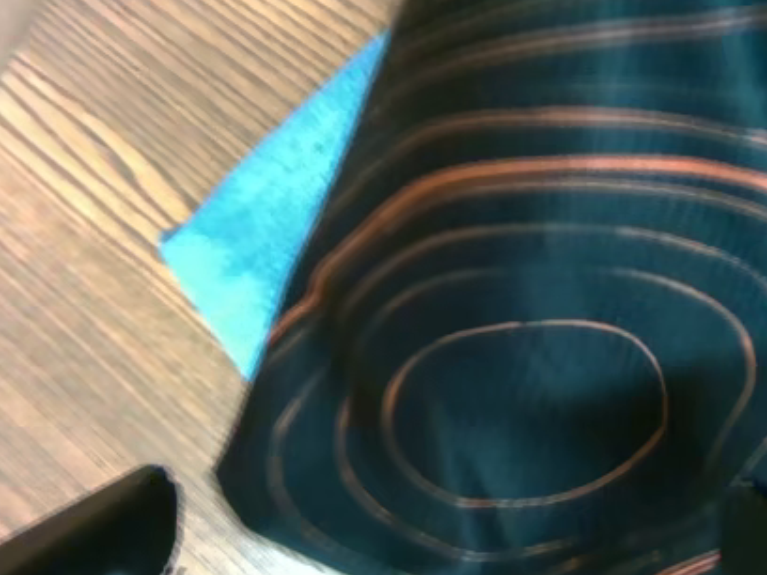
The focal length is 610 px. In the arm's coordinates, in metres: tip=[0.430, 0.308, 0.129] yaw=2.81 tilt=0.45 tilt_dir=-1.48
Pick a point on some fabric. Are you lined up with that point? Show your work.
Fabric: at (673, 273)
Spot straight below the gripper: (515, 371)
Error right in the image ≈ 0.051 m
Error up in the image ≈ 0.033 m
Image right, in the arm's axes = (cos(yaw), sin(yaw)) = (cos(2.81), sin(2.81)) = (-0.946, 0.326)
Image up, in the arm's axes = (-sin(yaw), cos(yaw)) = (-0.326, -0.946)
Move = error right * image right + error up * image up = 0.051 * (-0.946, 0.326) + 0.033 * (-0.326, -0.946) = (-0.059, -0.015) m
Goal = tip + move = (0.430, 0.308) + (-0.059, -0.015) = (0.371, 0.293) m
Distance to move = sqrt((-0.059)^2 + (-0.015)^2) = 0.061 m
Lined up (within 0.02 m)? 0.061 >= 0.02, so no
